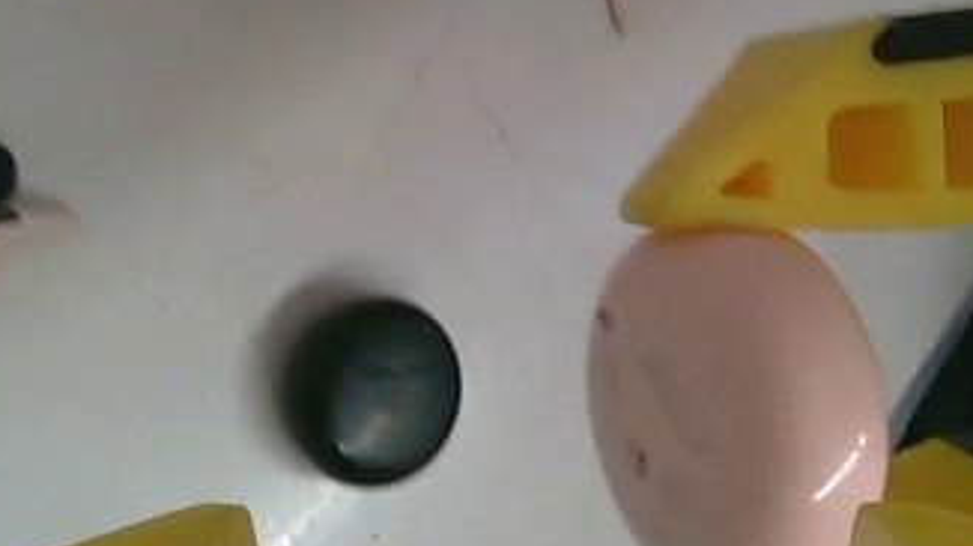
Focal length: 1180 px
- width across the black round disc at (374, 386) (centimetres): 4.6
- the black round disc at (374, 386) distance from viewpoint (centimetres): 29.6
